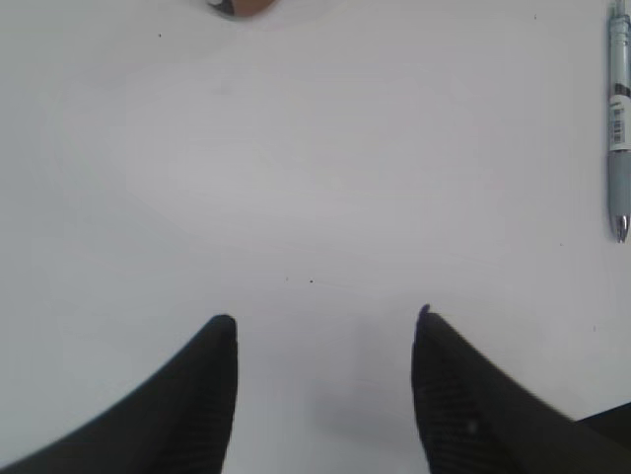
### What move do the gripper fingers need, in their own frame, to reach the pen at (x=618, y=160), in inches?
right by 7.1 in, up by 0.0 in and forward by 7.5 in

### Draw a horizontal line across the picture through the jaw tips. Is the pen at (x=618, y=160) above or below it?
above

